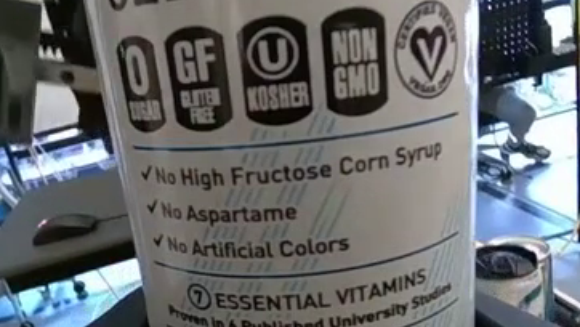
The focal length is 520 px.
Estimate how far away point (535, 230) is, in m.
2.470
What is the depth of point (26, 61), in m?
0.207
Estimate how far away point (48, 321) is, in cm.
268.5
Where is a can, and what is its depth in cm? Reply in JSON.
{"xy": [285, 32], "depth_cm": 5.9}
